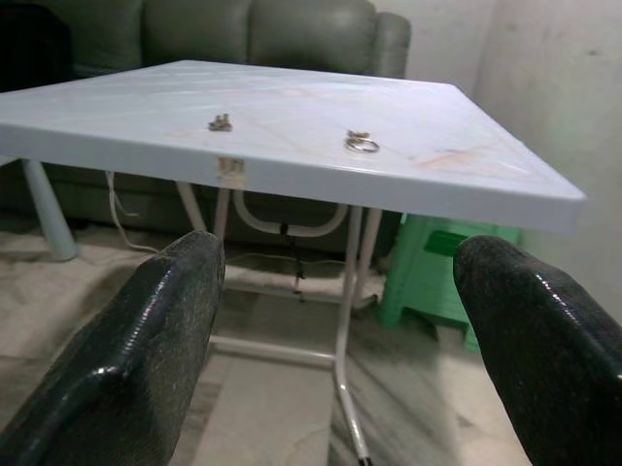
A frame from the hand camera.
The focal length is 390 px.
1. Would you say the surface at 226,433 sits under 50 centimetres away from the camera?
no
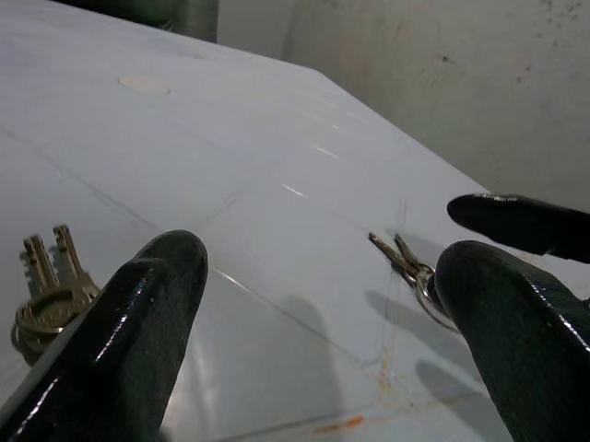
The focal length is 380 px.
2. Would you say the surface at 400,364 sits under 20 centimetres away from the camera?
yes
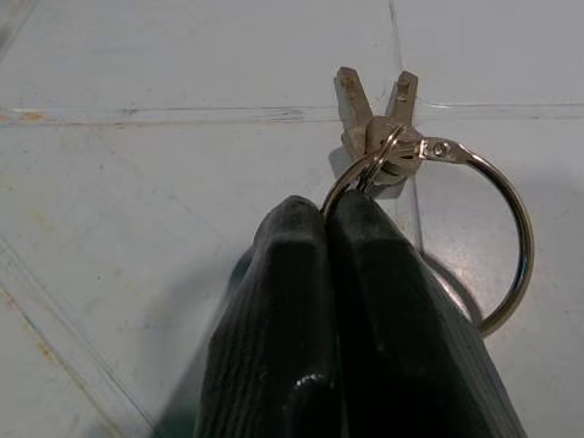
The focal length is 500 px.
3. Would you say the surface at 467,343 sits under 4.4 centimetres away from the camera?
no
